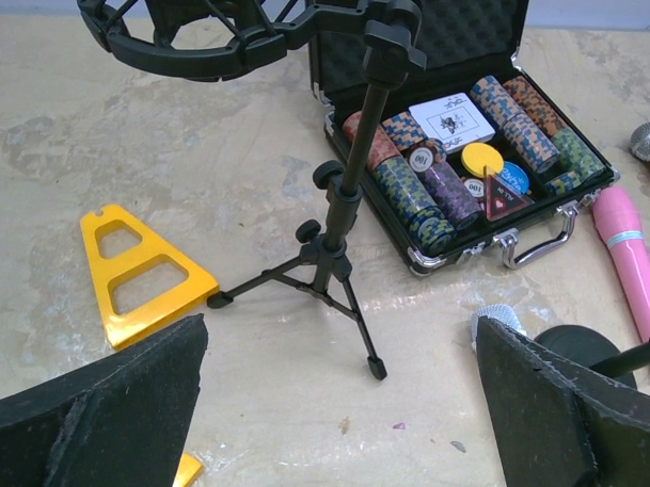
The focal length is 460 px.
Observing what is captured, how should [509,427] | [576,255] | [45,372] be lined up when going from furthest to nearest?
[576,255] → [45,372] → [509,427]

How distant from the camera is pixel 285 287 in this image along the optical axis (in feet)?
1.411

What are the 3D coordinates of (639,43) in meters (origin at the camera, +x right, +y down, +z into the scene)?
(0.543, -0.347, 0.744)

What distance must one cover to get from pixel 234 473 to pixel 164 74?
11.45 inches

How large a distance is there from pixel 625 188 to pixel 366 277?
1.249 feet

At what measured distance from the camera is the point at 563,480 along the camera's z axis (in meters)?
0.081

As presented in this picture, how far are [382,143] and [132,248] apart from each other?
259mm

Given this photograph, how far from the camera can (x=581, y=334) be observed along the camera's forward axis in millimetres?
430

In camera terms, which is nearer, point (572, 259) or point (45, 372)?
point (45, 372)

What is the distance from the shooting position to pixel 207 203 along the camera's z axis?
1.528 ft

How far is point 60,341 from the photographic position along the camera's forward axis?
38.2 centimetres

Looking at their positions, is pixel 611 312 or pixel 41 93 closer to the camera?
pixel 611 312

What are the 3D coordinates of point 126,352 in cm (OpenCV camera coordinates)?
(-4.6, 2.6, 11.1)

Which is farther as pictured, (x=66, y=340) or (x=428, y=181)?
(x=428, y=181)

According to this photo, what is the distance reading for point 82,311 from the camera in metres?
0.396

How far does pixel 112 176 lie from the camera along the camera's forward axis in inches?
18.40

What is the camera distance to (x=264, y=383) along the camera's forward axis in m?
0.384

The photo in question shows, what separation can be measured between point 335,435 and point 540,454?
0.301 m

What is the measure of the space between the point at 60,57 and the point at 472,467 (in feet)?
1.969

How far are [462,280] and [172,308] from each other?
0.902 ft

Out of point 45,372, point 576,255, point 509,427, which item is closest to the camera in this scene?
point 509,427

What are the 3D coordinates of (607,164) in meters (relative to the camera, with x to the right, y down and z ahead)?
(0.338, -0.095, 0.519)

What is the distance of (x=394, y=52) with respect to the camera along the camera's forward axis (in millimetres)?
175
